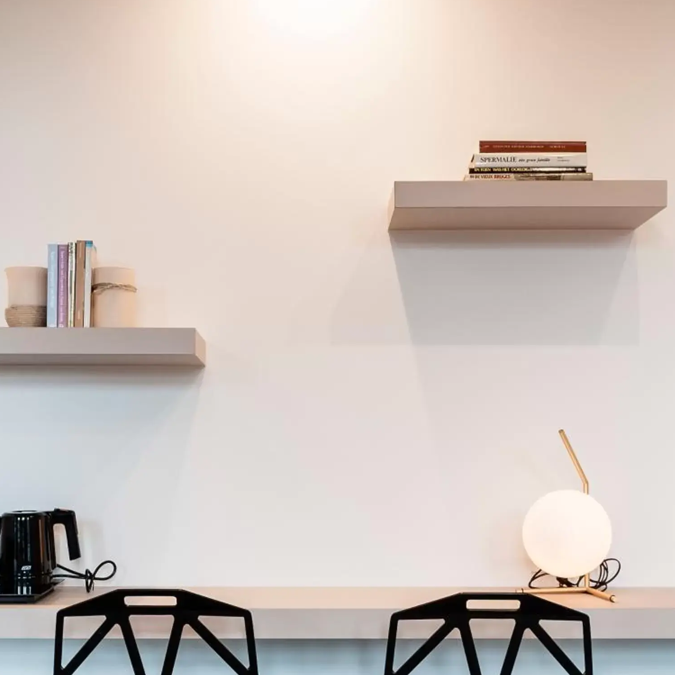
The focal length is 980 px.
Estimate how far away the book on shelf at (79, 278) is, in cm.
247.3
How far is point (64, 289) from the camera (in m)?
2.47
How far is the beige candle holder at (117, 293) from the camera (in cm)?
250.6
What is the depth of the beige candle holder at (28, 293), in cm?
249.0
